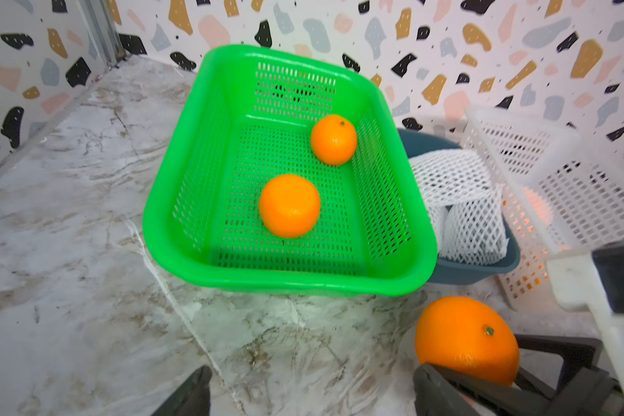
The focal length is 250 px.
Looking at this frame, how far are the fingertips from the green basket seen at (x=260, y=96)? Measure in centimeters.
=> 41.8 cm
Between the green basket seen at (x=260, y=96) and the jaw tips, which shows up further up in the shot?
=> the green basket seen at (x=260, y=96)
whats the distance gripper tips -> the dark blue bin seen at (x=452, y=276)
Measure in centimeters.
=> 26.6 cm
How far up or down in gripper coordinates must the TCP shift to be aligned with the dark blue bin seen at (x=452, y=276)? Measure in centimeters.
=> down 8.8 cm
